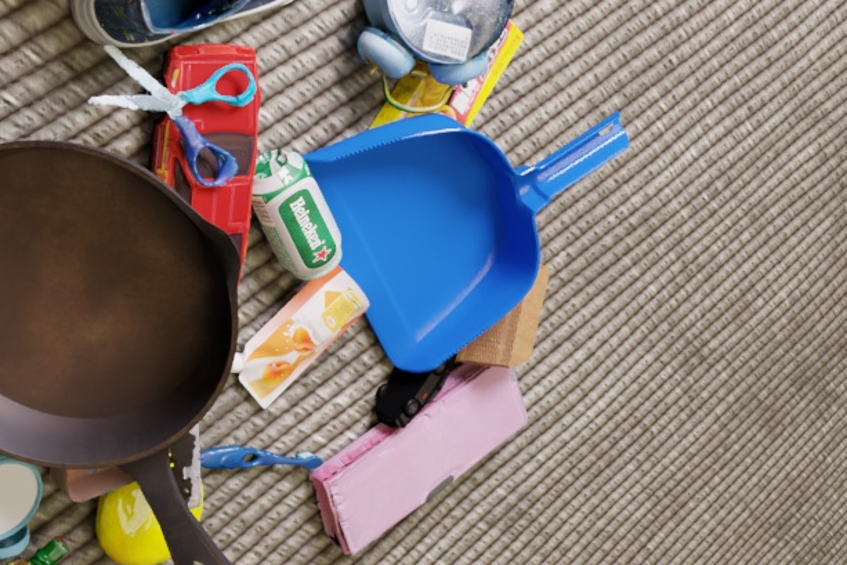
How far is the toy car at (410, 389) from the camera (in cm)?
112.6
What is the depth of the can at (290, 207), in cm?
97.3
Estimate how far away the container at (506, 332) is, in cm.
114.0
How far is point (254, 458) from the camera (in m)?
1.044
